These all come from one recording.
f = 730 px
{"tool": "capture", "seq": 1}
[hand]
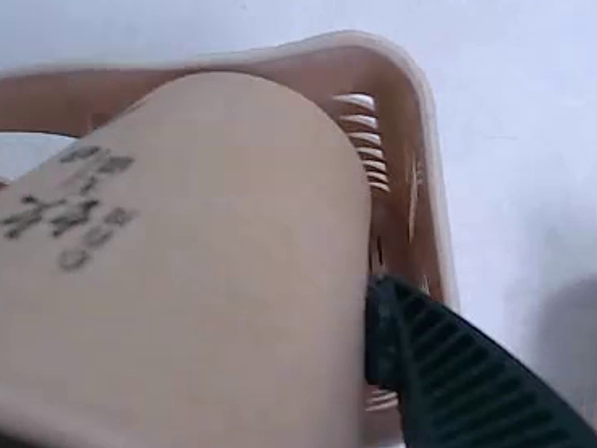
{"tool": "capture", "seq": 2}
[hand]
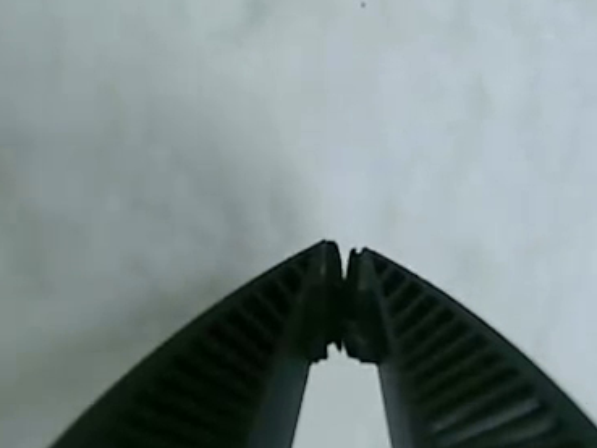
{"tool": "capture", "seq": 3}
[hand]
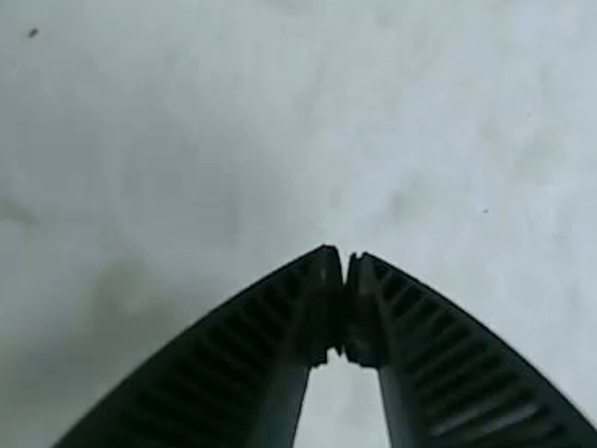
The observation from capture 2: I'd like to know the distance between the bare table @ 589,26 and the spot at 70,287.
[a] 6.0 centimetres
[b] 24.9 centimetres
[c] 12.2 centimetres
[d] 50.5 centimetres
[c] 12.2 centimetres
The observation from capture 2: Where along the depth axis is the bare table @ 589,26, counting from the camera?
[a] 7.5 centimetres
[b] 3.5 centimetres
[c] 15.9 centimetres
[c] 15.9 centimetres
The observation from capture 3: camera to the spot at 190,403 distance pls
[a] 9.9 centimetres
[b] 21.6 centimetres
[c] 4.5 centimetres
[a] 9.9 centimetres
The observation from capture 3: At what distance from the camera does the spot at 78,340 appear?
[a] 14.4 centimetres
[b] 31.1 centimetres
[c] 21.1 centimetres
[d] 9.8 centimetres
[a] 14.4 centimetres
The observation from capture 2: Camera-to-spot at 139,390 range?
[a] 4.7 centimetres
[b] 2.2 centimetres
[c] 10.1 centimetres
[c] 10.1 centimetres
